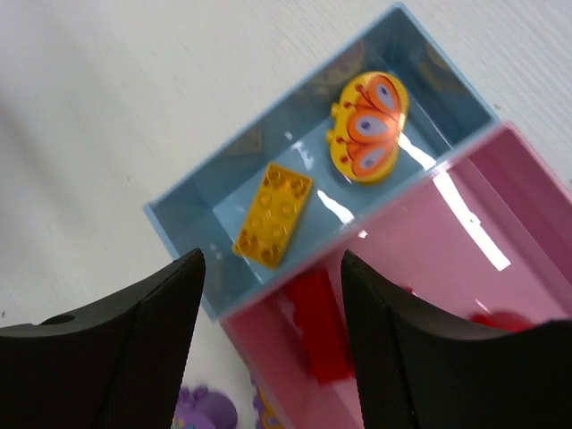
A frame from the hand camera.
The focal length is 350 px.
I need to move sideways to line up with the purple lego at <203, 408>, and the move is 5 centimetres left.
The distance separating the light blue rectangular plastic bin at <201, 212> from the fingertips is 11 centimetres.
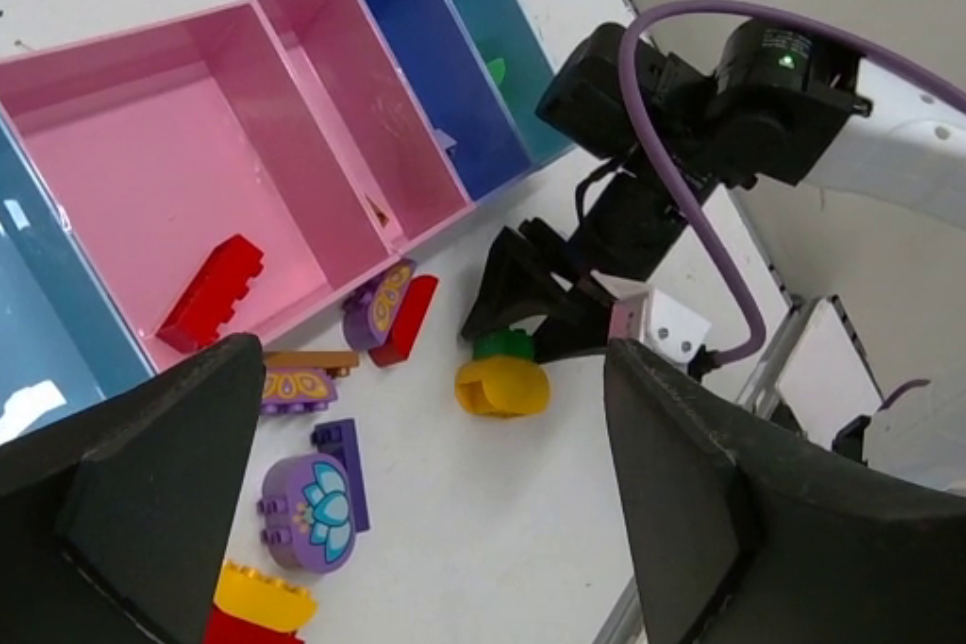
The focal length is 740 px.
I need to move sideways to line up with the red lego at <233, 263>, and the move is 12 centimetres left.
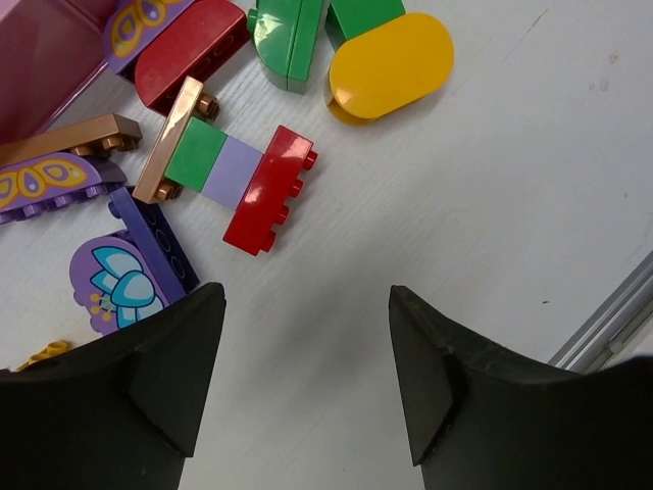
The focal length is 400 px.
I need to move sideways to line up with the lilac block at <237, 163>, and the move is 4 centimetres left.
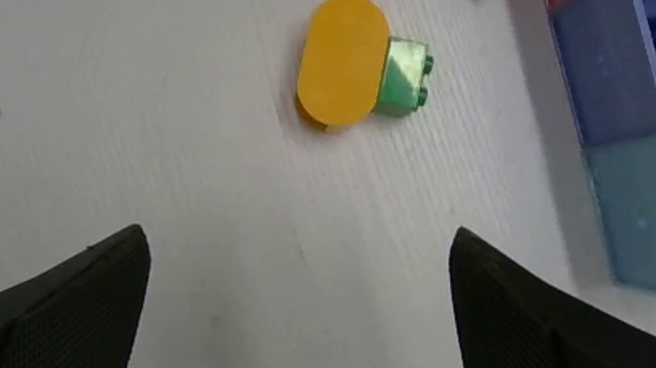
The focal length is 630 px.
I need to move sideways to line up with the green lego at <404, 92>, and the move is 4 centimetres right.
